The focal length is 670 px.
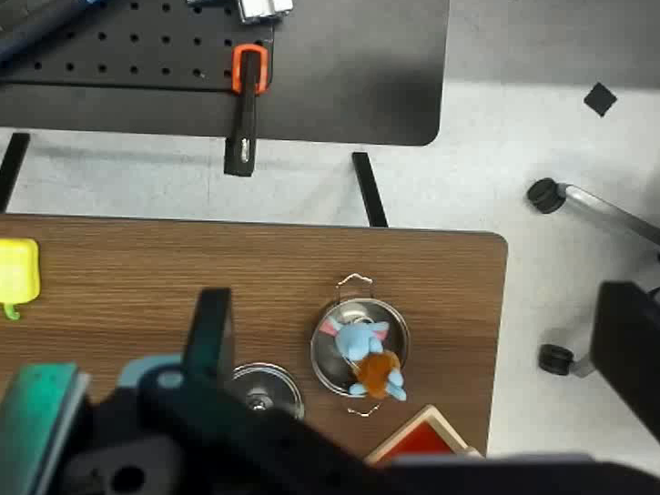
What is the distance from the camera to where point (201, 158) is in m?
1.395

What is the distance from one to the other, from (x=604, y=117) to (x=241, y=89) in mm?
1148

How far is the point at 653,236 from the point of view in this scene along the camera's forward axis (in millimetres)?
1425

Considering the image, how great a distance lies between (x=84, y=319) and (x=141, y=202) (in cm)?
79.2

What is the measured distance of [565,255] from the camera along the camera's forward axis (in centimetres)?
153.7

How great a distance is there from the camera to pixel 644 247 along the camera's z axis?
1.562 metres

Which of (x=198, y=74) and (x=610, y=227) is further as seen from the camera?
(x=610, y=227)

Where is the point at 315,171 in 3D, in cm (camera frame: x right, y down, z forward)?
(-3.3, -16.5, 144.1)

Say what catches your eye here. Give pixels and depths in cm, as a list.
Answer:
- yellow bell pepper (13,271): 59.5 cm
- metal pot (330,363): 68.2 cm
- pot lid (272,382): 67.3 cm
- toy elephant (370,357): 66.4 cm
- wooden table (113,300): 63.5 cm

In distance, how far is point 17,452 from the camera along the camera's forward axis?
0.092m

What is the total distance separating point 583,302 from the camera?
5.122 ft

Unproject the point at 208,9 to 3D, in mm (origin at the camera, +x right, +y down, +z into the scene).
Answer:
(-109, -214, 594)

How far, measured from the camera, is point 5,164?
116.1cm

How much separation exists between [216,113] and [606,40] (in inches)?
45.58

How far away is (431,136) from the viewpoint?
0.656m

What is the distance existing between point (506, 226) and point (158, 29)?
107.8cm

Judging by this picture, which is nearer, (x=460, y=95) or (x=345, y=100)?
(x=345, y=100)
